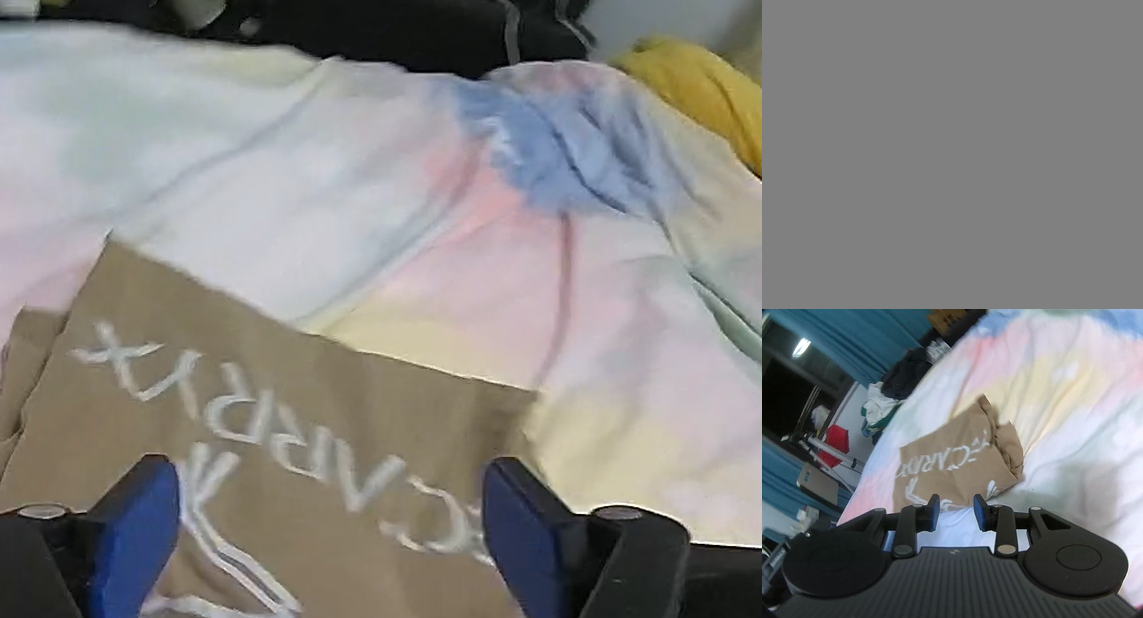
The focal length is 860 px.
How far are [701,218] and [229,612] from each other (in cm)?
73.1

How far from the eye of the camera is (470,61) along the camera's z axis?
4.267ft

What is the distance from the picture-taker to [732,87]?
1112 millimetres

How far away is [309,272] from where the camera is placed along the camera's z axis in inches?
22.35

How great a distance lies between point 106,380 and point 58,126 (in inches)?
9.40

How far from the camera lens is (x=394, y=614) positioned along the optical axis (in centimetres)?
34.5

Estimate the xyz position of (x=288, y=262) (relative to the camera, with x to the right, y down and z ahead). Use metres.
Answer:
(-0.061, -0.030, 0.561)

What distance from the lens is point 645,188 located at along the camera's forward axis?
3.026 feet

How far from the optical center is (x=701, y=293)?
0.816 m

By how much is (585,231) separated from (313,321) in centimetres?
37.6

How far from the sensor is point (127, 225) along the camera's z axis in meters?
0.506

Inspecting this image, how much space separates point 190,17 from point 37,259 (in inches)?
35.32

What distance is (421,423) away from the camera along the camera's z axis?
446mm

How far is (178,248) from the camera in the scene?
20.29 inches

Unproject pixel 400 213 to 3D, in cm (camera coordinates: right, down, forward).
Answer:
(1.5, -7.6, 67.1)

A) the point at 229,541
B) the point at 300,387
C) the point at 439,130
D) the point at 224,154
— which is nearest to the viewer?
the point at 229,541

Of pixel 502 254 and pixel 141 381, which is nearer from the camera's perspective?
pixel 141 381

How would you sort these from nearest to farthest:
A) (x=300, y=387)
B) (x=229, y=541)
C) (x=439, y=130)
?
(x=229, y=541)
(x=300, y=387)
(x=439, y=130)

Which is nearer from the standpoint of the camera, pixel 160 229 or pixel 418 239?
pixel 160 229

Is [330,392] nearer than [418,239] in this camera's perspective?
Yes

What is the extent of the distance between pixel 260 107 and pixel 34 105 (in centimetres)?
19.7

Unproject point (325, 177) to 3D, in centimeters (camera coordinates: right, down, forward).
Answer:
(-4.2, -10.1, 64.8)

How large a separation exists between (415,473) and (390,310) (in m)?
0.185
